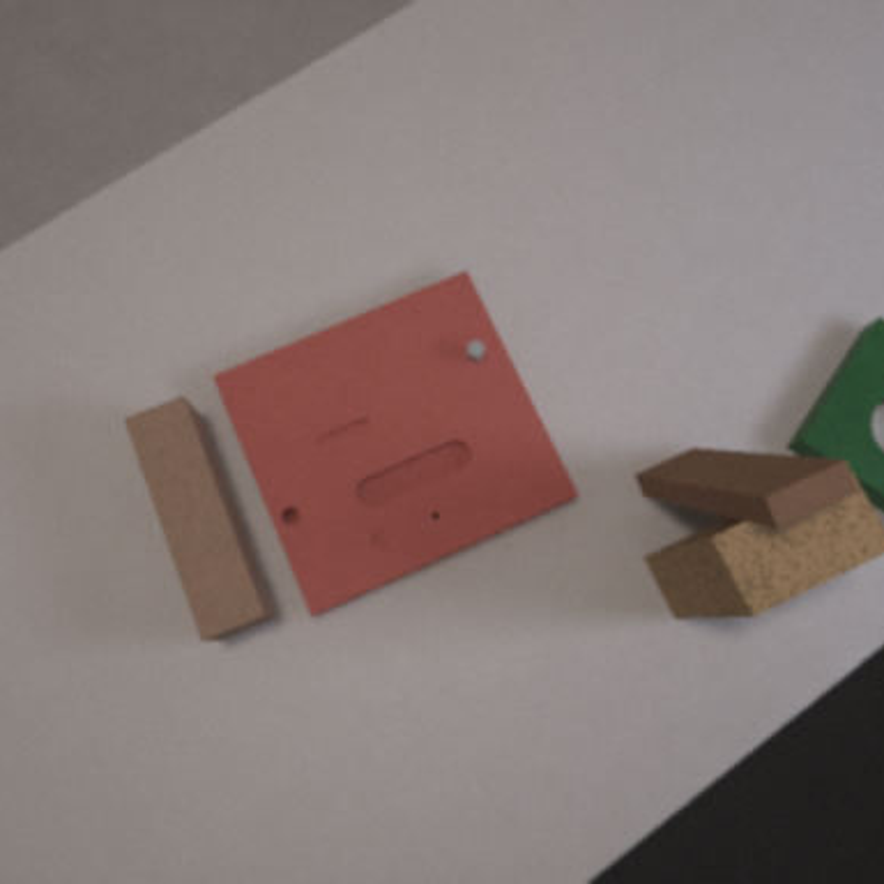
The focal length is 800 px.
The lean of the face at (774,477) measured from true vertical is 17°.
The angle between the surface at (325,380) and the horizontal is 0°.
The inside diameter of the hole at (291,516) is 1 cm.
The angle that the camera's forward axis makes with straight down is 13°.
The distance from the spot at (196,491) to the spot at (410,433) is 13 cm.
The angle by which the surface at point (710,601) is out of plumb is 0°.
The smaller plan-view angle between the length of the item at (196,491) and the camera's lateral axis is 67°.
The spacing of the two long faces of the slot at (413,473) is 2 cm.
